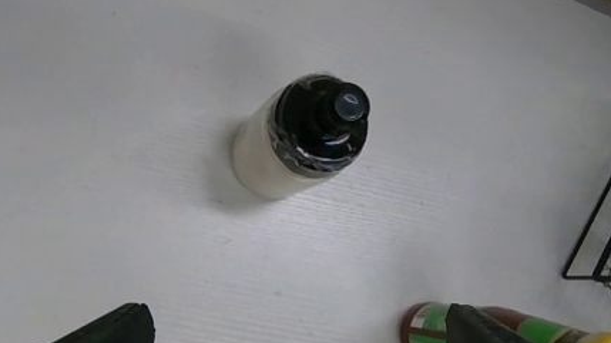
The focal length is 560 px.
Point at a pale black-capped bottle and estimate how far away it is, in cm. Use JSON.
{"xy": [298, 135], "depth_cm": 31.5}
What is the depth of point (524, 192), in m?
0.51
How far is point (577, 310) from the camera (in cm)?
53.2
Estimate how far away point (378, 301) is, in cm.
45.1
